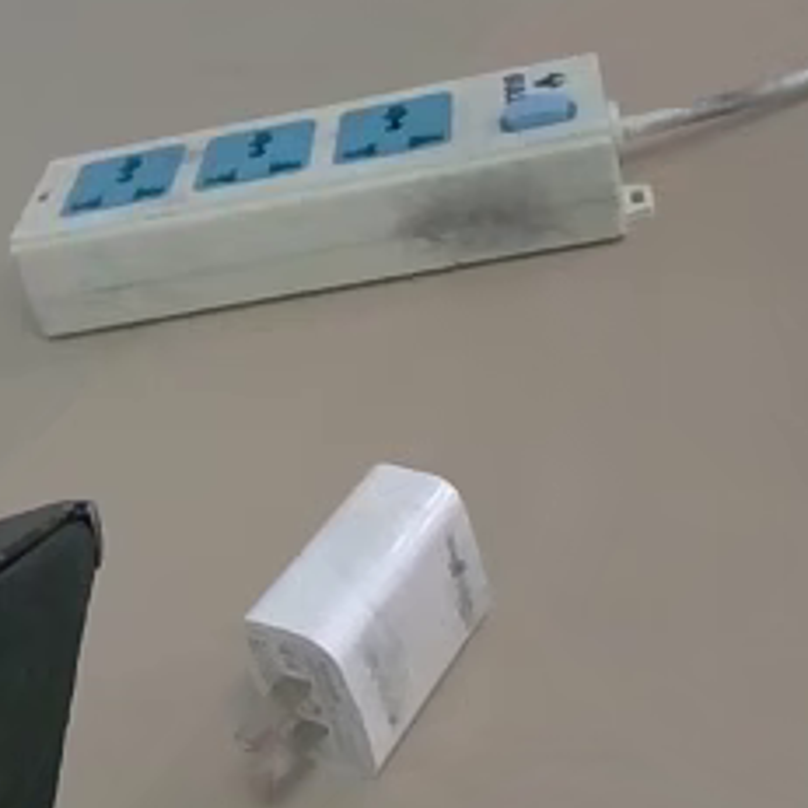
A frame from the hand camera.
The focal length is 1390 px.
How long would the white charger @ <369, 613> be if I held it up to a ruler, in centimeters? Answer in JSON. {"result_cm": 6}
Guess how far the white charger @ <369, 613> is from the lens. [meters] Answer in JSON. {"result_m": 0.24}
